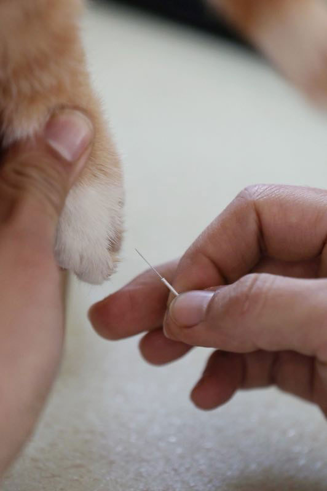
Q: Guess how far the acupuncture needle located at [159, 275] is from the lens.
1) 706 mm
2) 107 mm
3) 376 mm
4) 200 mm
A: 3)
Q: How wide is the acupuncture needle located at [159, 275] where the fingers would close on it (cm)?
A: 0.1 cm
